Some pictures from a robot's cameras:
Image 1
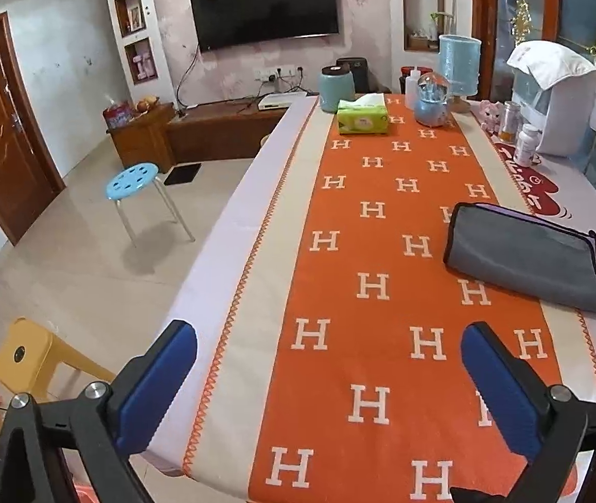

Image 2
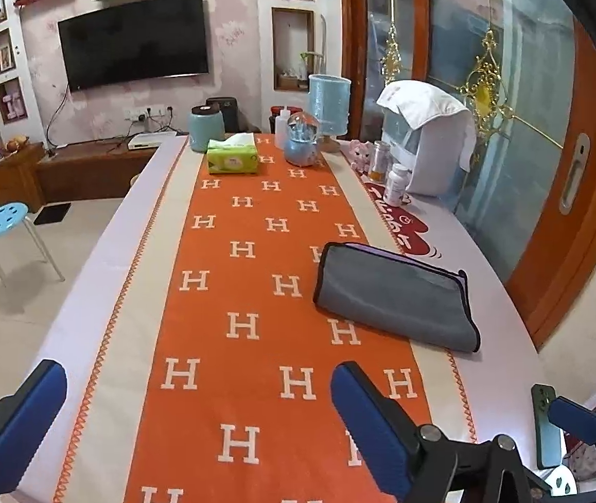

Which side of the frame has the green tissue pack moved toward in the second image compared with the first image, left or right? left
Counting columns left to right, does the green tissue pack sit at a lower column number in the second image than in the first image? yes
